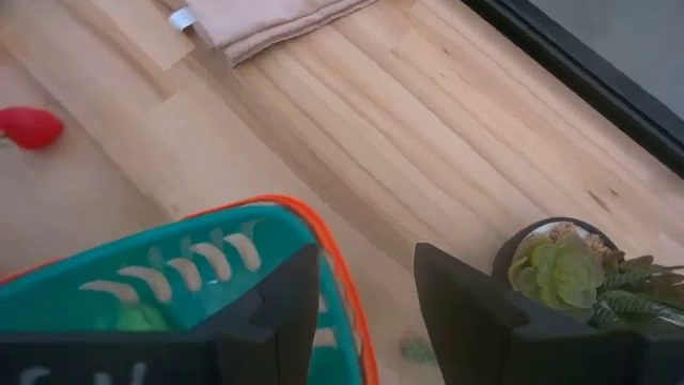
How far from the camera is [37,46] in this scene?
345 millimetres

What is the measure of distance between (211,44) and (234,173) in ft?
0.43

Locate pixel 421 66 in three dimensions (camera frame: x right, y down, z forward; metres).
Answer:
(0.087, -0.136, 0.366)

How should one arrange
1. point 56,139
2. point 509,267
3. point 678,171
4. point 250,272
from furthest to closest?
point 678,171 → point 56,139 → point 250,272 → point 509,267

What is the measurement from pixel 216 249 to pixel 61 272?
108 mm

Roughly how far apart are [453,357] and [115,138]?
1.168 feet

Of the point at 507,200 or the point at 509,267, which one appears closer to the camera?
the point at 509,267

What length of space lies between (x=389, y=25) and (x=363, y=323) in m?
0.31

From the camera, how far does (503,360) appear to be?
0.06m

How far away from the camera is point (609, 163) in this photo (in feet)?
1.15

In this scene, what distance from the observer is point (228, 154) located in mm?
329

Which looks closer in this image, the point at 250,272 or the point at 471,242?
the point at 250,272

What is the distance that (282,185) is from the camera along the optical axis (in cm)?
32.5

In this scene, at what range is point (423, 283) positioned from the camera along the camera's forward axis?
9.7 centimetres

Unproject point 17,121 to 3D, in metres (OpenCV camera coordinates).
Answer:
(-0.278, -0.063, 0.295)

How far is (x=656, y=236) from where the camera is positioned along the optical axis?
0.34m

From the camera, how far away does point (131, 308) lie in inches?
11.02
